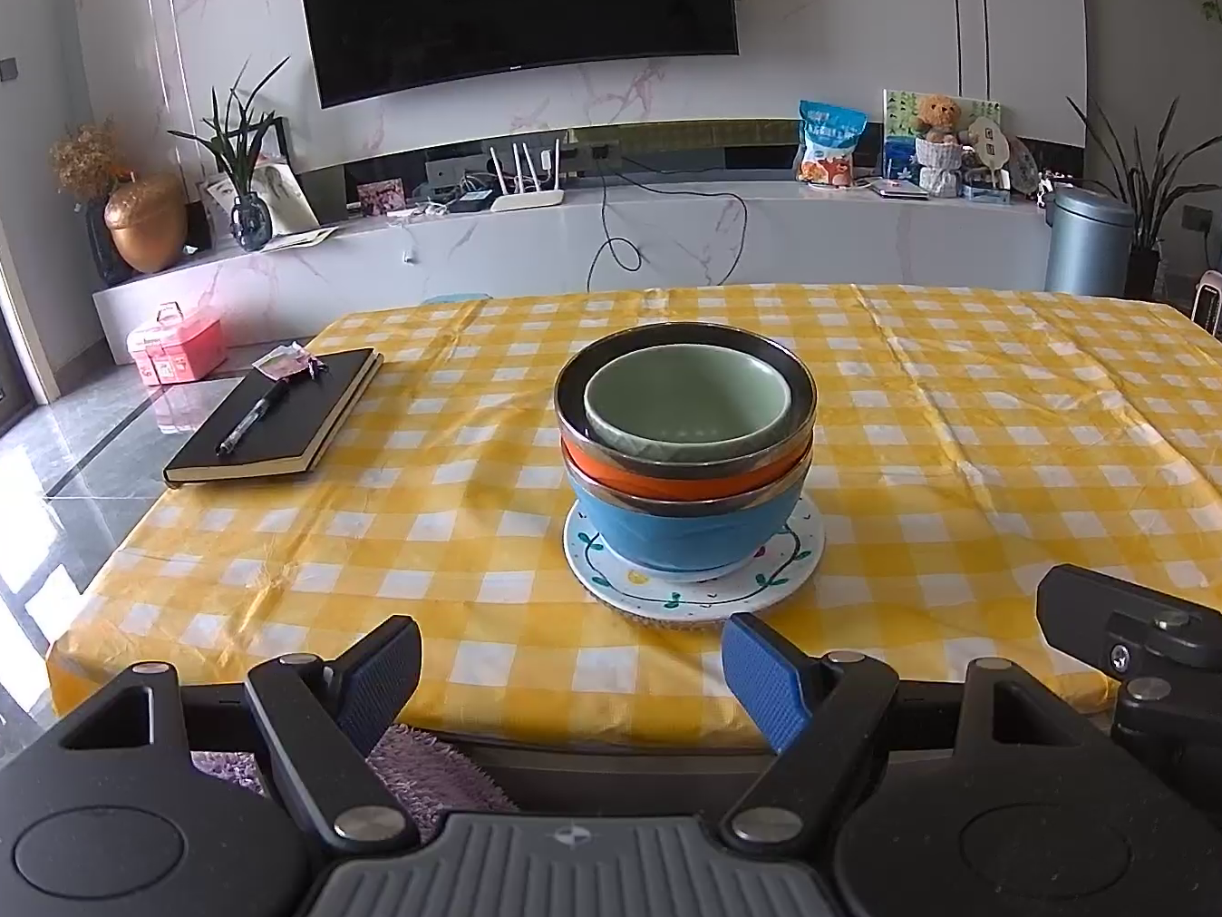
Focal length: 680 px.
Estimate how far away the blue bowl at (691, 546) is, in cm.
33.1
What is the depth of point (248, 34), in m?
1.679
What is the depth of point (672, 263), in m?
1.735
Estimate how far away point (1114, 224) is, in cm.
123.3
